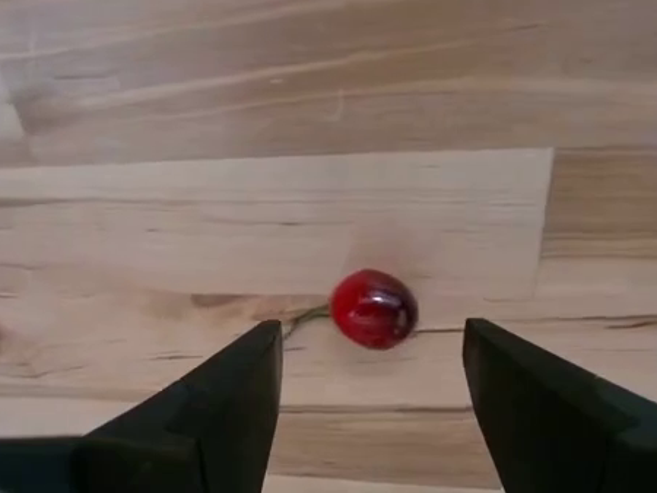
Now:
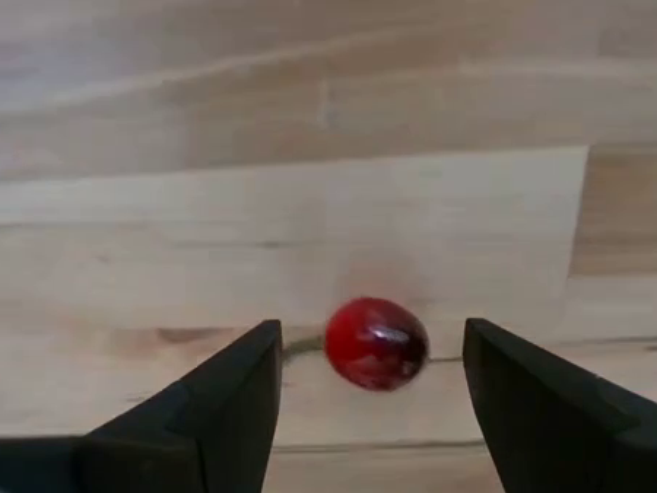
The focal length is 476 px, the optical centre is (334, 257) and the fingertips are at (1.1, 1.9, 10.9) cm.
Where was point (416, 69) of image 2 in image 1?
[416, 80]
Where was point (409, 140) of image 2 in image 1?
[407, 139]
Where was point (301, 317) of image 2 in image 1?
[313, 287]
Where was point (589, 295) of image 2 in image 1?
[557, 276]
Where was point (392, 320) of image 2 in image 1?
[387, 288]
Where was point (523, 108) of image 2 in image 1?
[500, 115]
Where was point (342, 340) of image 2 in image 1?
[346, 303]
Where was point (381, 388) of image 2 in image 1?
[379, 348]
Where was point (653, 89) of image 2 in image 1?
[608, 103]
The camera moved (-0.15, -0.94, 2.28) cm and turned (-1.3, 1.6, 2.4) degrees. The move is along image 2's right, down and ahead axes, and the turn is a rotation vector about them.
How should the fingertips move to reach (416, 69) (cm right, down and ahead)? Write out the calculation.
In image 1: (416, 80)
Lens distortion: small
Corrected for the turn = (416, 80) rotated by (1.3, -1.6, -2.4) degrees = (395, 65)
Parallax in x = 395 - 416 = -21 px
Pixels from centre = 395 - 334 = 61 px
Depth = (focal length * move right - pixels from centre * move ahead) / parallax = (476 * (-0.15) - 61 * 2.28) / (-21) = (-71.4 - 139.08) / (-21) = -210.48 / (-21) = 10.0 cm
Right of the camera = (x - centre x) * depth / focal length = (416 - 334) * 10.0 / 476 = 1.7 cm
Down from the camera = (y - centre y) * depth / focal length = (69 - 257) * 10.0 / 476 = -3.9 cm
From the fingertips = (right, down, depth) - fingertips = (1.7, -3.9, 10.0) - (1.1, 1.9, 10.9) = (0.6, -5.8, -0.9) cm
Between the fingers? no
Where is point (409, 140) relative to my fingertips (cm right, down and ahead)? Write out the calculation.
In image 1: (407, 139)
Lens distortion: small
Corrected for the turn = (407, 139) rotated by (1.3, -1.6, -2.4) degrees = (389, 125)
Parallax in x = 389 - 409 = -20 px
Pixels from centre = 389 - 334 = 55 px
Depth = (focal length * move right - pixels from centre * move ahead) / parallax = (476 * (-0.15) - 55 * 2.28) / (-20) = (-71.4 - 125.4) / (-20) = -196.8 / (-20) = 9.8 cm
Right of the camera = (x - centre x) * depth / focal length = (409 - 334) * 9.8 / 476 = 1.5 cm
Down from the camera = (y - centre y) * depth / focal length = (140 - 257) * 9.8 / 476 = -2.4 cm
From the fingertips = (right, down, depth) - fingertips = (1.5, -2.4, 9.8) - (1.1, 1.9, 10.9) = (0.4, -4.3, -1.1) cm
Between the fingers? no
